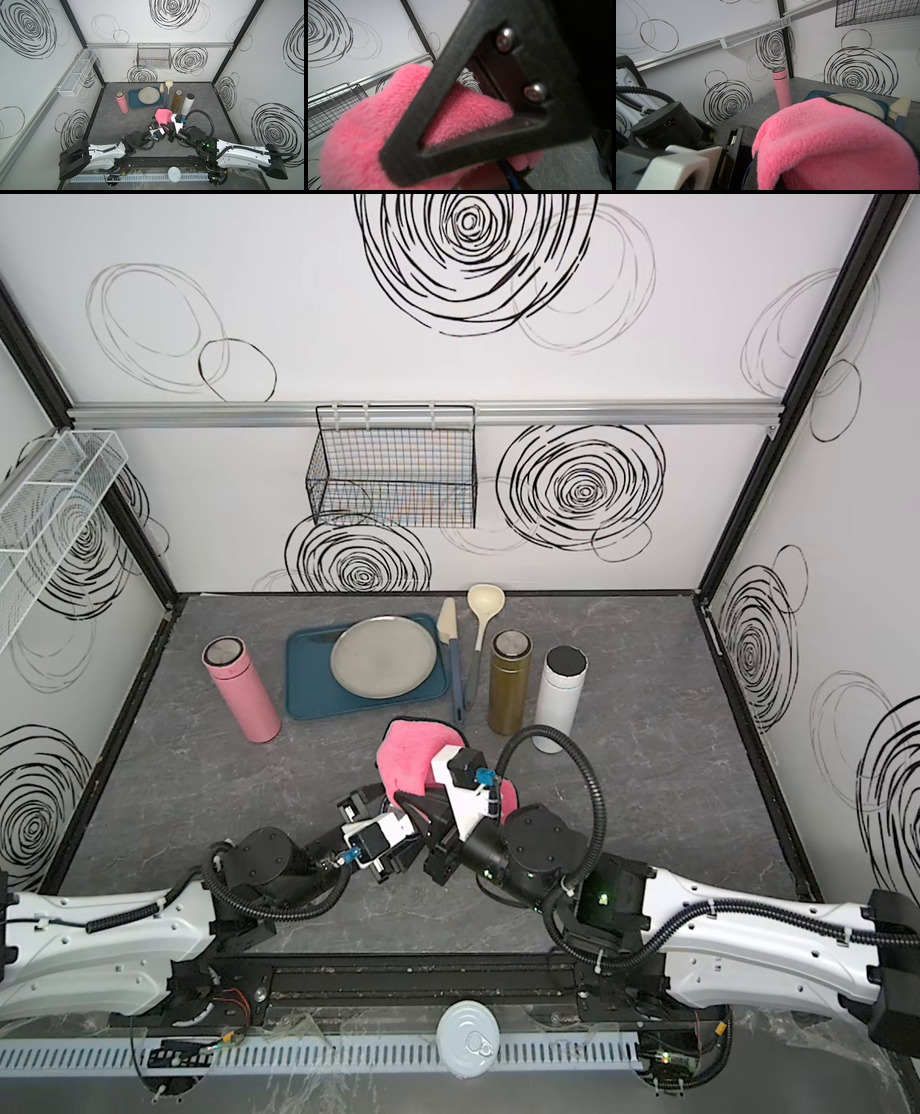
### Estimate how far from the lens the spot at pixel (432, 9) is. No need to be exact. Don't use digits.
Sixty-seven centimetres

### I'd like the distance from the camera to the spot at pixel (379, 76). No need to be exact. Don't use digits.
Fifty-six centimetres

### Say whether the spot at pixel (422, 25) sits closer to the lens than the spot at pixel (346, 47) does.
No

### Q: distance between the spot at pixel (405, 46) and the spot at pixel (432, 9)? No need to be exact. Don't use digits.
Twenty-eight centimetres

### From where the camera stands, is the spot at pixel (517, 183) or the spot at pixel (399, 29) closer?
The spot at pixel (517, 183)

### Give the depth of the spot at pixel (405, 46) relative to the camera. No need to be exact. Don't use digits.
Seventy-one centimetres

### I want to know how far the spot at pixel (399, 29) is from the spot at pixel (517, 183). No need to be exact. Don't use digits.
Eighty-nine centimetres

